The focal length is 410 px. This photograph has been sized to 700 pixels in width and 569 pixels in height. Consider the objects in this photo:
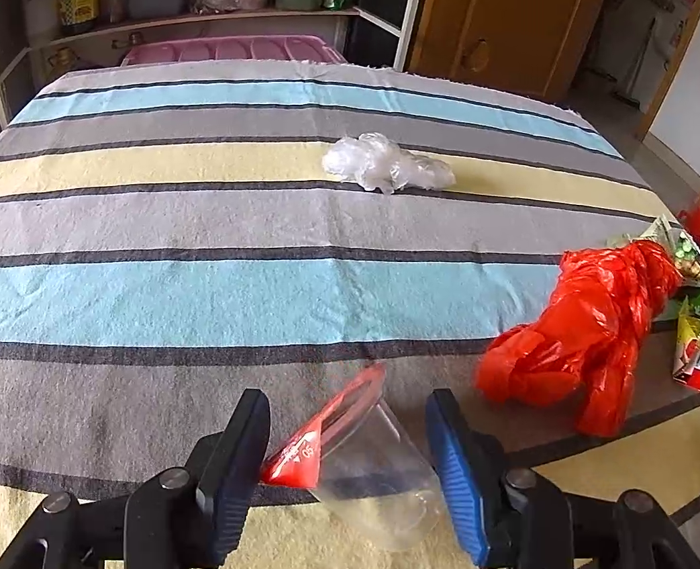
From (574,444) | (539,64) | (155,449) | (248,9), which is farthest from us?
(539,64)

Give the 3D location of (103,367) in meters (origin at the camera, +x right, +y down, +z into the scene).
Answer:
(-0.092, 0.030, 0.132)

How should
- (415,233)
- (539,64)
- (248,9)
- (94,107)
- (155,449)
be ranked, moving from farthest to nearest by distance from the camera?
1. (539,64)
2. (248,9)
3. (94,107)
4. (415,233)
5. (155,449)

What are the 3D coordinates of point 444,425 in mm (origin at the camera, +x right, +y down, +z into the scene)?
(24, 35, 98)

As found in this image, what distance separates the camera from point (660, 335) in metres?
0.190

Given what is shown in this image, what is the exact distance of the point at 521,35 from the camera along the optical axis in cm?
114.9

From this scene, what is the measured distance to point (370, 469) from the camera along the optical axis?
0.114 m

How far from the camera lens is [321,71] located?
0.339m

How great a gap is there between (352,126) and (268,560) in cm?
26.1

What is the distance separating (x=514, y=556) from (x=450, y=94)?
0.380 meters

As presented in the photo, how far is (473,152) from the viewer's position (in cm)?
28.3

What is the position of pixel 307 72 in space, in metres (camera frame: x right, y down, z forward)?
(-0.038, -0.190, 0.333)

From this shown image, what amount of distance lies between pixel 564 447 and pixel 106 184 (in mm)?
260

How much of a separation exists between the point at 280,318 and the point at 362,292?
0.123 feet

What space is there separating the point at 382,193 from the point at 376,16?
3.583 ft

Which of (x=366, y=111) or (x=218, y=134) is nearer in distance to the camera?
(x=218, y=134)

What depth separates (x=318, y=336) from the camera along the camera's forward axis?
158mm

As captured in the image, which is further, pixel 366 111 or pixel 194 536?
pixel 366 111

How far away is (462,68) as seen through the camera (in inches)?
46.89

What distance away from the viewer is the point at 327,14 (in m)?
1.045

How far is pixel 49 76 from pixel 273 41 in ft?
2.217

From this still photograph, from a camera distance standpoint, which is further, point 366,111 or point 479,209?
point 366,111

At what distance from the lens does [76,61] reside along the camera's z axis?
854 mm
